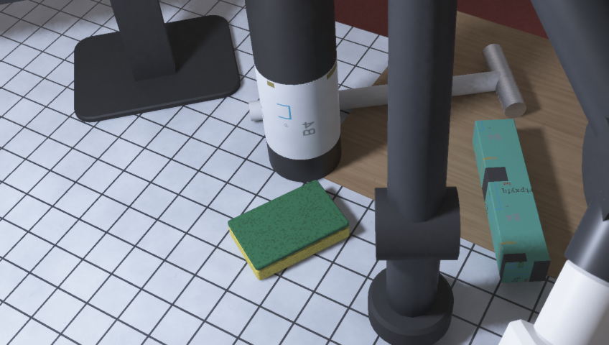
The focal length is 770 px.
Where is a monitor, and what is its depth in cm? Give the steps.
Position in the image: (151, 63)
Edge pixels: (74, 66), (230, 37)
Apparent span = √((230 - 74)² + (66 - 37)²) = 159 px
Real span ≈ 21.8 cm
Distance from the camera = focal length × real span / apparent span = 770 × 21.8 / 159 = 105.6 cm
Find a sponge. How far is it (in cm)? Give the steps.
Position in the image: (288, 229)
Edge pixels: (241, 252), (336, 204)
Apparent span = √((336 - 241)² + (252 - 204)²) = 106 px
Real span ≈ 11.7 cm
Distance from the camera = focal length × real span / apparent span = 770 × 11.7 / 106 = 85.0 cm
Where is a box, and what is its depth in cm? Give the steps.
Position in the image: (510, 203)
Edge pixels: (486, 205), (533, 196)
Apparent span = √((533 - 486)² + (205 - 196)²) = 48 px
Real span ≈ 5.0 cm
Distance from the camera = focal length × real span / apparent span = 770 × 5.0 / 48 = 80.2 cm
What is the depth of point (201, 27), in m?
1.10
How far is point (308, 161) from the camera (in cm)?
88.2
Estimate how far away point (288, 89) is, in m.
0.80
